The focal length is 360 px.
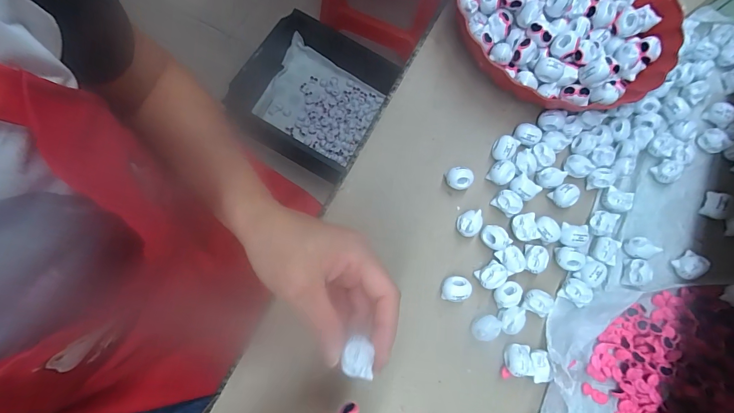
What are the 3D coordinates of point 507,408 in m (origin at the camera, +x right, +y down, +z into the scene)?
(0.122, 0.176, 0.312)

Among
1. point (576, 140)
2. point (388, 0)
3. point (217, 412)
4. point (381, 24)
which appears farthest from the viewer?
point (388, 0)

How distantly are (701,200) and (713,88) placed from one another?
0.425 ft

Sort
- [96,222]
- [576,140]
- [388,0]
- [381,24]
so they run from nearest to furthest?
[96,222]
[576,140]
[381,24]
[388,0]

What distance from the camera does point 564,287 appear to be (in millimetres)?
334

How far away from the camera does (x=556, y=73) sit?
34.2 centimetres

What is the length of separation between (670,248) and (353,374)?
0.33m

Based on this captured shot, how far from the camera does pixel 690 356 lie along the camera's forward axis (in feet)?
1.03

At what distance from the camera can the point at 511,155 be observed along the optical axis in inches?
14.08

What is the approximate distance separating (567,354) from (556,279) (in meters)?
0.07

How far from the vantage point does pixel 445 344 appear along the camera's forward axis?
0.32 meters

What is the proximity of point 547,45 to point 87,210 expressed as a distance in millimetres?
399

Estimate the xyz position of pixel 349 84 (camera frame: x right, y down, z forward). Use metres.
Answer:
(-0.054, -0.383, 1.123)

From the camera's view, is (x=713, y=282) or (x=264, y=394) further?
(x=713, y=282)

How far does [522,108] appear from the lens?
375 millimetres

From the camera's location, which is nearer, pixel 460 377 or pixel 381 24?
pixel 460 377

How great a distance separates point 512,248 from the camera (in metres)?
0.33

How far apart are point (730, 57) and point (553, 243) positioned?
293mm

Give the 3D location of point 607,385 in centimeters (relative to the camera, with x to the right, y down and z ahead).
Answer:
(20.9, 15.5, 31.2)

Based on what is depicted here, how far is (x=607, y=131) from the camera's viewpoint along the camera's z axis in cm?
37.2

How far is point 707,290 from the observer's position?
0.34m

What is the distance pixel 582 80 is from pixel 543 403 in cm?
30.0

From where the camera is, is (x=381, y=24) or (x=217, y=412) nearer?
(x=217, y=412)
